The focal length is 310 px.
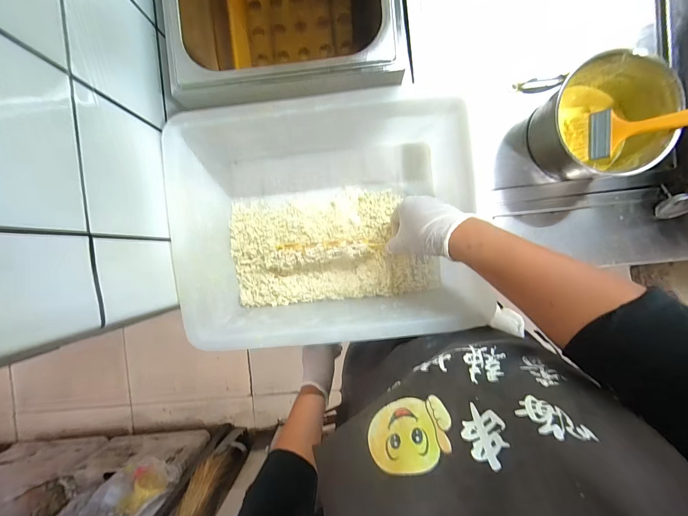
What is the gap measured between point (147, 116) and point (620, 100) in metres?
0.759

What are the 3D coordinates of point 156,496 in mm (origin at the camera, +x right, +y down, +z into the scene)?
(-734, 934, 1205)

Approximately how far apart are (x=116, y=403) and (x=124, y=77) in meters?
2.216

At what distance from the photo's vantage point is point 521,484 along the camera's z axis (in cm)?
20.3

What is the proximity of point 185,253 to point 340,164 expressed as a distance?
11.24 inches

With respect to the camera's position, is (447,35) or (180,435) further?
(180,435)

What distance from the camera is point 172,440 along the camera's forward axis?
1500 millimetres

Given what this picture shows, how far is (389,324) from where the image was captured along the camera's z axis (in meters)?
0.430

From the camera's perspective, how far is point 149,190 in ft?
1.420

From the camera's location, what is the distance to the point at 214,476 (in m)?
1.286

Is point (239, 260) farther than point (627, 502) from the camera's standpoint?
Yes

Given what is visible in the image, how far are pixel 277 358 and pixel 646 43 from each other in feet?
5.906

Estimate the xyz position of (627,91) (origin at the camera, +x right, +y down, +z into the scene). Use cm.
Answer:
(47.3, -27.8, 51.4)

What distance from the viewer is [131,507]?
1.219 meters

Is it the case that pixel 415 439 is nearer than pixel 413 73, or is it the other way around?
pixel 415 439

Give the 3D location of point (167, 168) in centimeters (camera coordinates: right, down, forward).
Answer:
(-24.0, -12.2, 42.0)

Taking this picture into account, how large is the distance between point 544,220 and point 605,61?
0.303m

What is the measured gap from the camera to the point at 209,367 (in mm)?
1729

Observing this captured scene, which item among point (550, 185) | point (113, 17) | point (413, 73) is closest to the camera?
point (113, 17)

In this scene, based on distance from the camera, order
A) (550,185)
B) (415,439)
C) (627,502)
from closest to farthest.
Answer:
(627,502)
(415,439)
(550,185)

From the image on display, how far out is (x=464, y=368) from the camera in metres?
0.295

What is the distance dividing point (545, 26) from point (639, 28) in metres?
0.158

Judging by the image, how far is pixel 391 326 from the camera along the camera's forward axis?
428 mm
